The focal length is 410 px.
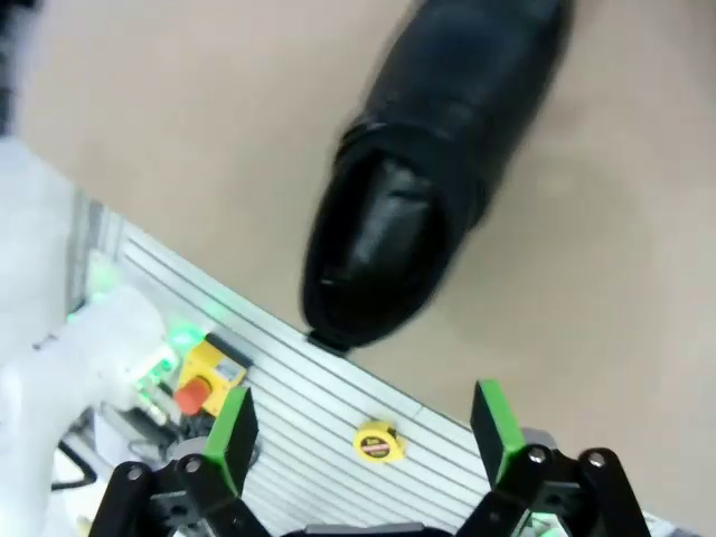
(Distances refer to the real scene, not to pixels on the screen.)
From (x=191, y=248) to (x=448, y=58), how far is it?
254mm

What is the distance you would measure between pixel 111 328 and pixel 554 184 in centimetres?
53.0

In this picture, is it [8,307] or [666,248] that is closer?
[666,248]

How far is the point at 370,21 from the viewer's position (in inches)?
8.99

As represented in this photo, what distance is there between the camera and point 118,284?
0.54m

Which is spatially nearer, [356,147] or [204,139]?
[356,147]

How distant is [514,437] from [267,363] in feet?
1.50

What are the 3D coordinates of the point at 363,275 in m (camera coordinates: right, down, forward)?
(0.003, 0.000, 0.194)

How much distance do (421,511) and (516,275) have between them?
0.46 meters

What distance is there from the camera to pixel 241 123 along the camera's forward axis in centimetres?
27.7

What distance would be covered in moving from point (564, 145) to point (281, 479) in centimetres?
62.3

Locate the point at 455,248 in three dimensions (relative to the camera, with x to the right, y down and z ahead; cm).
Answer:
(4.4, -1.2, 17.7)

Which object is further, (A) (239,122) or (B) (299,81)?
(A) (239,122)

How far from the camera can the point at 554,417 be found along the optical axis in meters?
0.29

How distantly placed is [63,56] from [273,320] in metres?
0.41

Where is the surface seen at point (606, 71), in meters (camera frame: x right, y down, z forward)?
(0.156, -0.128, 0.197)

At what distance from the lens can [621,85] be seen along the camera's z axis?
0.20m

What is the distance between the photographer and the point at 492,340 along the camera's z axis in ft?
0.92

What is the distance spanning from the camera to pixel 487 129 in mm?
168

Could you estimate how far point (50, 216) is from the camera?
130.7cm

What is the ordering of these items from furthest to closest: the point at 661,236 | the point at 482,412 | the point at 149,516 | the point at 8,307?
1. the point at 8,307
2. the point at 661,236
3. the point at 482,412
4. the point at 149,516

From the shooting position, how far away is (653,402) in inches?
10.08

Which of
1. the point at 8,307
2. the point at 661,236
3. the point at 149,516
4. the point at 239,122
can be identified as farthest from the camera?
the point at 8,307
